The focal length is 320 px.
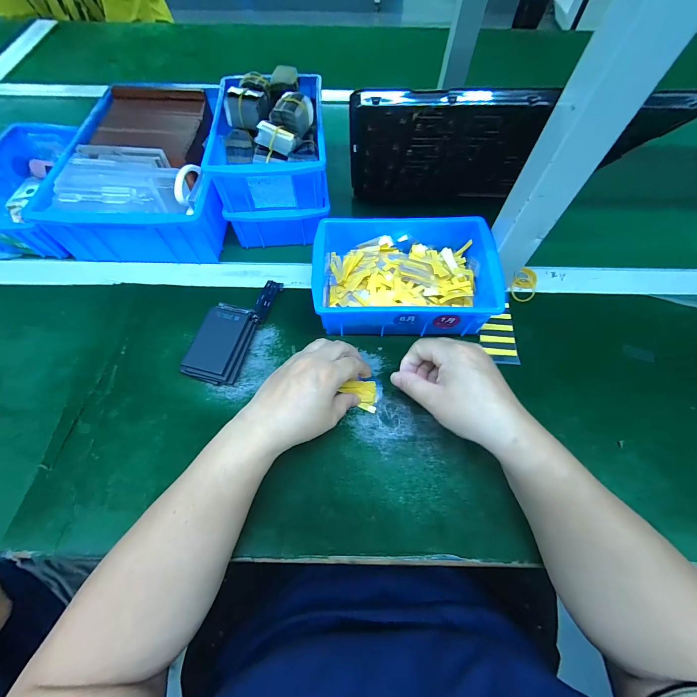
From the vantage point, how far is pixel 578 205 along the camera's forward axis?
5.973ft

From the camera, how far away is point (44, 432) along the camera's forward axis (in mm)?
331

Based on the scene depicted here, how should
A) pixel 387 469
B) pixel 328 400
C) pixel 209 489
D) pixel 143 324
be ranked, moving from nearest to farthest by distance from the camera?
pixel 209 489 < pixel 328 400 < pixel 387 469 < pixel 143 324

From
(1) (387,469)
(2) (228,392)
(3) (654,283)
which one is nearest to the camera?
(1) (387,469)

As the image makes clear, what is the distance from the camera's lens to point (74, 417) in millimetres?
336

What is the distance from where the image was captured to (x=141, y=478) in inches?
12.21

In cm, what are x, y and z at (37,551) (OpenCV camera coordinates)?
(-27.5, 18.0, 28.4)

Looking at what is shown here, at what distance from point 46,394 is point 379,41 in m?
0.860

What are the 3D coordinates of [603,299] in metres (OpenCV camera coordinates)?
(0.330, -0.063, 0.415)

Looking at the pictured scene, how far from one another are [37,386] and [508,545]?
0.512 metres

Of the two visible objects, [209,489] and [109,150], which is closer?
[209,489]

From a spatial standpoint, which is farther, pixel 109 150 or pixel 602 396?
pixel 109 150

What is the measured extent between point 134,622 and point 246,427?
0.139 m

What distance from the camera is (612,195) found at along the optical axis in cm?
161.8

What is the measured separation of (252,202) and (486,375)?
1.075 feet

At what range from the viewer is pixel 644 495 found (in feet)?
1.024

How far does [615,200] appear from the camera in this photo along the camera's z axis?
1623mm

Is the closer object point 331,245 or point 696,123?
point 331,245

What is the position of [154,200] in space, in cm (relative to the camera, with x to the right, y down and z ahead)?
(-24.6, -18.8, 40.7)

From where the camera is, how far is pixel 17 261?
451mm

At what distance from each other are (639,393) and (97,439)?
582mm

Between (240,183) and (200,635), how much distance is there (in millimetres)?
561

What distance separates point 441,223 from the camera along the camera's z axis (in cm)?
39.6
